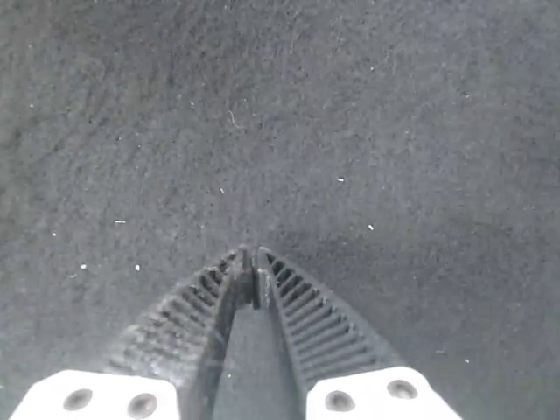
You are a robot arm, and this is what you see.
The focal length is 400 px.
Can you tell if the spot at pixel <400, 178> is more than 100 millimetres away from the camera? Reply YES or NO.
Answer: YES
Checking: how far is the spot at pixel <439, 17> from my camera right now? Answer in millimetres. A rough figure will do.
Answer: 139 millimetres
What is the depth value of the spot at pixel <396, 259>? Answer in millimetres. A rough figure will do.
Answer: 149 millimetres
